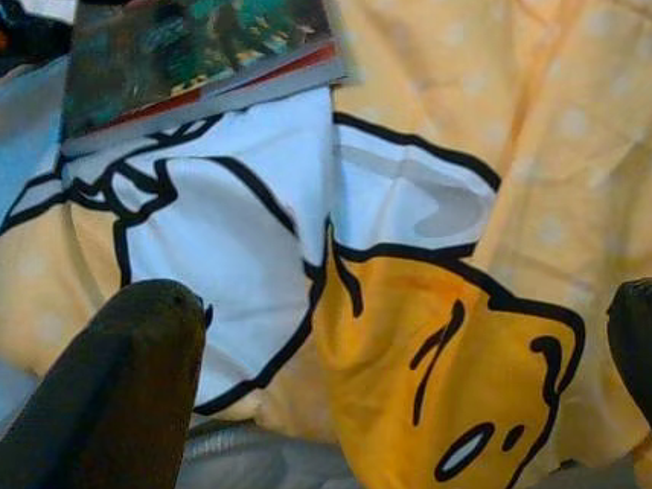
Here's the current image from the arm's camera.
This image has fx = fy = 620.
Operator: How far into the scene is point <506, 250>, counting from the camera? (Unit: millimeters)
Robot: Depth: 238 mm.
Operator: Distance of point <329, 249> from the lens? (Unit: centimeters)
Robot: I'd estimate 25.5 cm.
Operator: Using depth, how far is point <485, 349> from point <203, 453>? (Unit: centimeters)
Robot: 15.8 cm
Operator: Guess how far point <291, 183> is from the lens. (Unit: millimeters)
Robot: Depth: 261 mm.
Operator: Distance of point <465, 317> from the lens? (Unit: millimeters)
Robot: 235 mm.
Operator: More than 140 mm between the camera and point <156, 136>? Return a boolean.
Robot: true
